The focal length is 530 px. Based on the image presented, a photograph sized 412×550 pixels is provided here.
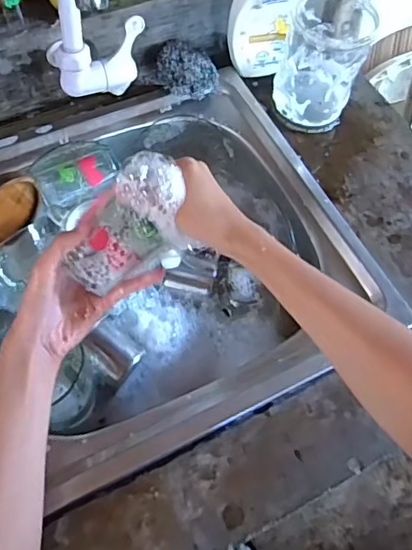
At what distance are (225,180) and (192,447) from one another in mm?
351

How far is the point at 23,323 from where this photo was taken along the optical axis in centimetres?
43.7

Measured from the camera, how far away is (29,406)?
0.419 metres

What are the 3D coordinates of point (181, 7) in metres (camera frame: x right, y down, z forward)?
(-0.032, -0.348, 0.622)

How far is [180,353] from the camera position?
2.070ft

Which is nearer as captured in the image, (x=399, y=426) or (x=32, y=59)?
(x=399, y=426)

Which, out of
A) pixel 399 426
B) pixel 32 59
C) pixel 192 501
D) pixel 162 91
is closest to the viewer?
pixel 399 426

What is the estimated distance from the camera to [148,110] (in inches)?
26.54

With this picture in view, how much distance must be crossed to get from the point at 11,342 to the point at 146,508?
7.16 inches

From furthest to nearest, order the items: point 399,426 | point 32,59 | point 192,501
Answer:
point 32,59, point 192,501, point 399,426

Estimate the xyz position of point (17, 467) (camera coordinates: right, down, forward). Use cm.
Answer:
(-13.1, 12.4, 39.4)

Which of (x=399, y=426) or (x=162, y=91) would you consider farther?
(x=162, y=91)

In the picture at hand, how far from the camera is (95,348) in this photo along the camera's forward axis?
1.995ft

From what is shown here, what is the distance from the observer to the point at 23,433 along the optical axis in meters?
0.407

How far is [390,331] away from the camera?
39.7 cm

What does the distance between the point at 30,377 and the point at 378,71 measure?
75.5cm

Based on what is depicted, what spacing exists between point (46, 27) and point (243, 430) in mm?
481

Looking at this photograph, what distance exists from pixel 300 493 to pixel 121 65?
18.11 inches

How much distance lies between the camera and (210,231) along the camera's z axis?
42.7 cm

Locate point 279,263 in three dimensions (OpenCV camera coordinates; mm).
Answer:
(54, -14, 415)

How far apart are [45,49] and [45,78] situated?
0.044 meters

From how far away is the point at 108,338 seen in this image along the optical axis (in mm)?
615
